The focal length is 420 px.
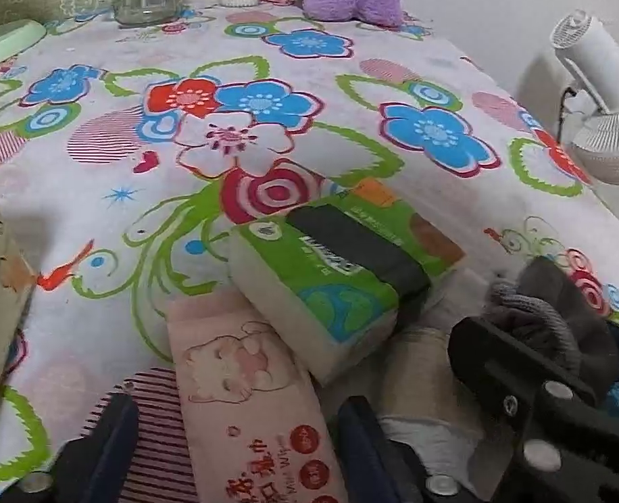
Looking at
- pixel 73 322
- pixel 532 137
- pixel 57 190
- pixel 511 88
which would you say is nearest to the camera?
pixel 73 322

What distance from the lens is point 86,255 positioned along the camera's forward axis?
6.21 inches

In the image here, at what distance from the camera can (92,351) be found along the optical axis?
12.8 centimetres

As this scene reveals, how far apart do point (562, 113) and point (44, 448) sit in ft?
2.397

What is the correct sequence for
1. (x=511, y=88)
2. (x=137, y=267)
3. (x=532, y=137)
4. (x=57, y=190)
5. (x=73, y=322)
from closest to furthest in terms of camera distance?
(x=73, y=322) → (x=137, y=267) → (x=57, y=190) → (x=532, y=137) → (x=511, y=88)

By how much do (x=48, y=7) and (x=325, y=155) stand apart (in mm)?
531

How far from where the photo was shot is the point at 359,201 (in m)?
0.156

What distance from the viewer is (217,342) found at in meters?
0.128

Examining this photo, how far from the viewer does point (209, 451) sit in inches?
4.06

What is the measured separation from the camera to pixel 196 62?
30.6cm

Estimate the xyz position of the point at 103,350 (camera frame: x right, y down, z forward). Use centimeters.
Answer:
(-7.1, 3.4, 12.9)

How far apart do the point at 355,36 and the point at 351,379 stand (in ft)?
1.206

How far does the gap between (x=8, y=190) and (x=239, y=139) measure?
13.4 centimetres

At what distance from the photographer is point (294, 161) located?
0.700 ft

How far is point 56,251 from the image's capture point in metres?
0.157

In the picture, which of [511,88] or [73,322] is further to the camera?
[511,88]

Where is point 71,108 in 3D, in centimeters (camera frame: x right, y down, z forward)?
(-16.3, -10.7, 24.9)

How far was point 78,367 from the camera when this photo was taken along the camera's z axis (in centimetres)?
12.3

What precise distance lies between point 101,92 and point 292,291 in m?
0.246

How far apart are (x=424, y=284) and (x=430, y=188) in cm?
9.3

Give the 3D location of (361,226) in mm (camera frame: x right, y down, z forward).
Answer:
(18, -9, 145)

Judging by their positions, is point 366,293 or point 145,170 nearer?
point 366,293

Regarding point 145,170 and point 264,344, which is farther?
point 145,170
